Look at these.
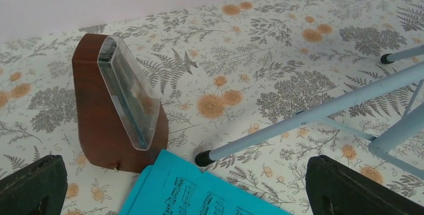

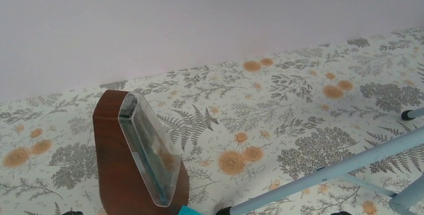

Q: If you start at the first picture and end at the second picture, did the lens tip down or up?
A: up
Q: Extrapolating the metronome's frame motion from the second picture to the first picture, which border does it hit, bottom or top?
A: top
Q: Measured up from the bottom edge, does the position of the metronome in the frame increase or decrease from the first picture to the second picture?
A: decrease
